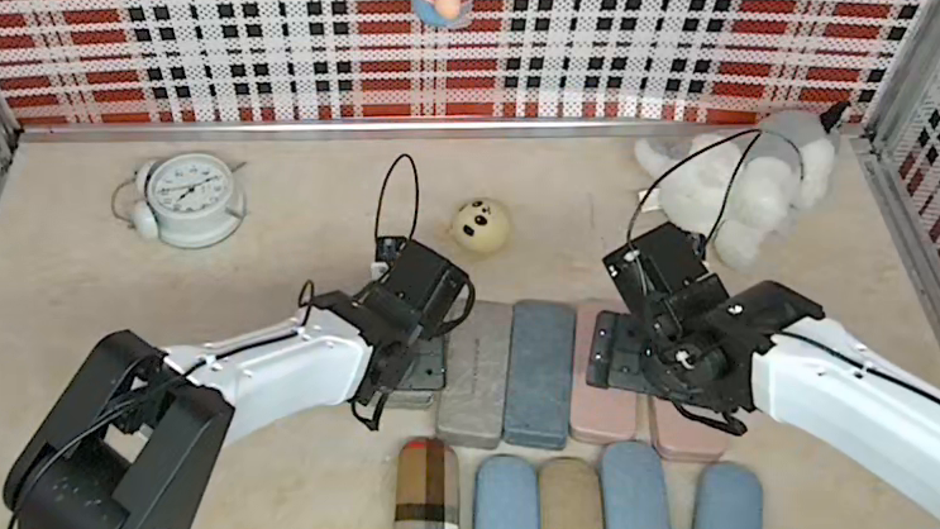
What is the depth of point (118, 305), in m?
1.094
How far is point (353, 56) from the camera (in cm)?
121.3
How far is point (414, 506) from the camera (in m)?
0.873
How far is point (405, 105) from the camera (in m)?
1.278
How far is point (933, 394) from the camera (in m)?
0.529
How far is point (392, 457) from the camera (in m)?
0.939
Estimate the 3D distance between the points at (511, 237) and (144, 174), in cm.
45.1
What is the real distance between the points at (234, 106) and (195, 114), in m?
0.055
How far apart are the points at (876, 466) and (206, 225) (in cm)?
76.5
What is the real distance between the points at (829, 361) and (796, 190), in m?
0.583
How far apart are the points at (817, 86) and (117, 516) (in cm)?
107.1
